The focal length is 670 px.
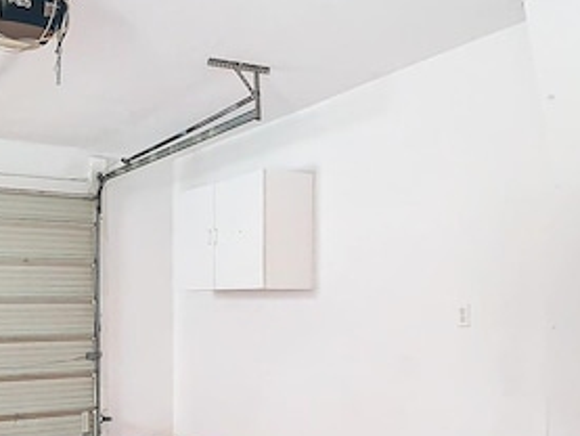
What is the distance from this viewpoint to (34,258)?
575cm

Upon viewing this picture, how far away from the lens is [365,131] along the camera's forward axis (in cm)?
450

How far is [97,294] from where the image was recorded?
604 cm

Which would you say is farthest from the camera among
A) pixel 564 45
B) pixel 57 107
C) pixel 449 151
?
pixel 57 107

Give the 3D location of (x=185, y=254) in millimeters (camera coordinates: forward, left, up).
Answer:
(5766, 921, -329)

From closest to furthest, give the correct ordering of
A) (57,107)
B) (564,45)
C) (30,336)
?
(564,45)
(57,107)
(30,336)

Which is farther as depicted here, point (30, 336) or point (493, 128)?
point (30, 336)

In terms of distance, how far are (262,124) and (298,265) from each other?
123cm

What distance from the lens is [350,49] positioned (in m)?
3.90

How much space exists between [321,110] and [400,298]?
1.48 m

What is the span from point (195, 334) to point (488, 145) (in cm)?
334

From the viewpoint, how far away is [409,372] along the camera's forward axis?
4014 millimetres

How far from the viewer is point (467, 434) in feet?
12.0

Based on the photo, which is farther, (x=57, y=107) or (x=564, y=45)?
(x=57, y=107)

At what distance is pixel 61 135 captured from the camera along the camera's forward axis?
18.2 ft

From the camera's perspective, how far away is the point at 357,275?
4456 mm

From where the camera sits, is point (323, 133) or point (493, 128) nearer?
point (493, 128)

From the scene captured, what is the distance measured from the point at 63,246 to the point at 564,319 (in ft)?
14.0

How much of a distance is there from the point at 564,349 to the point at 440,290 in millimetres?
843

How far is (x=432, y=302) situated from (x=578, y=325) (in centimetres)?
91

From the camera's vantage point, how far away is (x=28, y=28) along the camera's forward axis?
272 centimetres

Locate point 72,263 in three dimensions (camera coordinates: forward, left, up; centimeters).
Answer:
(595, 201, -41)

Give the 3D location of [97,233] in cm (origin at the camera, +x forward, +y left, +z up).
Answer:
(612, 181, -15)
